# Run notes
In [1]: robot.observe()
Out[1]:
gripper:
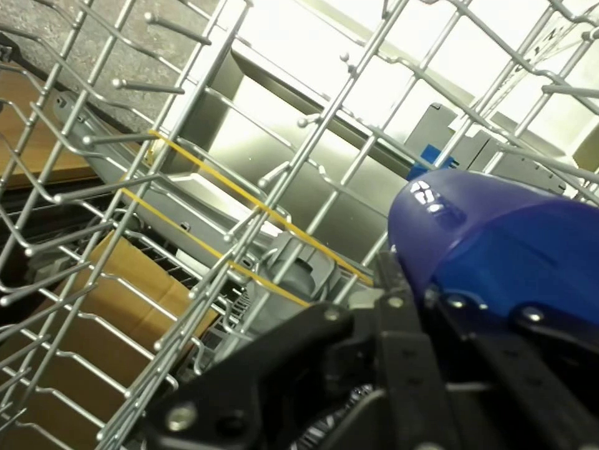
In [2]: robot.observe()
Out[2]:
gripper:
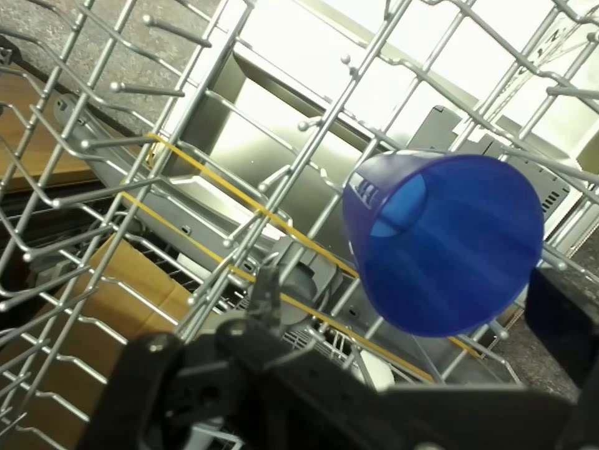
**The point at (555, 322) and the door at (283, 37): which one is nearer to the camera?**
the point at (555, 322)

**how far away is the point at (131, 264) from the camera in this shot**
21.4 inches

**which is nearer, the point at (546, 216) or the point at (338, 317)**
the point at (338, 317)

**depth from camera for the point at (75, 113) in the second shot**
11.1 inches

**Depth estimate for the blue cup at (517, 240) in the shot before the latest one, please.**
4.9 inches

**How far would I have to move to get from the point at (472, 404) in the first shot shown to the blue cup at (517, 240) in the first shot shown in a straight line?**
2.1 inches

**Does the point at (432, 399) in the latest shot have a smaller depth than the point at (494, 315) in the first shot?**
yes

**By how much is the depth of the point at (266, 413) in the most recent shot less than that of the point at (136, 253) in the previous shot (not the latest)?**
17.6 inches

